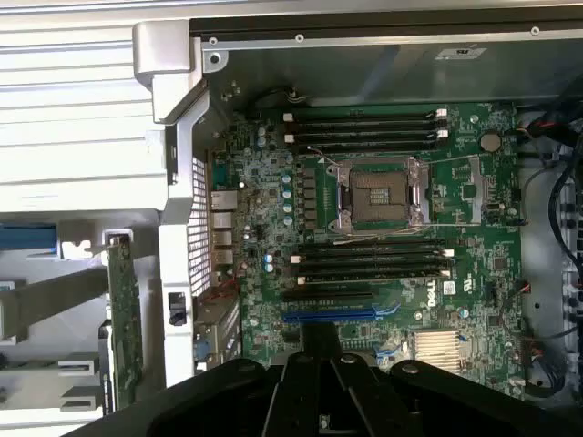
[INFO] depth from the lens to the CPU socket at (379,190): 35.4 centimetres
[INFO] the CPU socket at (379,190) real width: 8.4 centimetres
